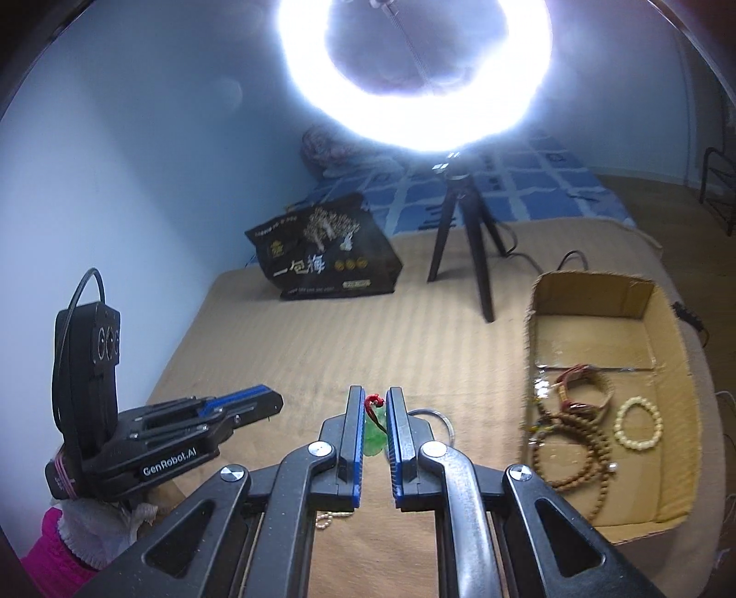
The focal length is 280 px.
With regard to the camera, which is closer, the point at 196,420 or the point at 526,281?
the point at 196,420

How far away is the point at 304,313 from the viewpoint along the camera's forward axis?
1.568 ft

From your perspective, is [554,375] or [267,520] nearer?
[267,520]

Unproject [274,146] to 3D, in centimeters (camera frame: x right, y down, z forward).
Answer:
(-35.9, -64.6, 86.9)

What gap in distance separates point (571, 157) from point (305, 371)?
95.7cm

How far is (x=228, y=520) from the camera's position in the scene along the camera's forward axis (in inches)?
1.87

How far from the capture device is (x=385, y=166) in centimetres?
95.8

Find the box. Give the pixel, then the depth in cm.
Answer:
(594, 295), 25.2 cm

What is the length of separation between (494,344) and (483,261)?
0.327 feet

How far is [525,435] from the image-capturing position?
0.599 feet

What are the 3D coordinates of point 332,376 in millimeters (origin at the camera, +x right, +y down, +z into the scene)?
(-50, 74, 364)

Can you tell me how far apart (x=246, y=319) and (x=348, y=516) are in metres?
0.425

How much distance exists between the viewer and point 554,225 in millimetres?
406

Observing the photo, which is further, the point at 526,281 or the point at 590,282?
the point at 526,281

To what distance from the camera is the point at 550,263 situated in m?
0.355

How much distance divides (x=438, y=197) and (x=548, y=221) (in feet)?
0.994

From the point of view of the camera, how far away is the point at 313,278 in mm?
472

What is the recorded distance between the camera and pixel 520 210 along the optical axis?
0.487 m

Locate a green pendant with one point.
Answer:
(375, 437)
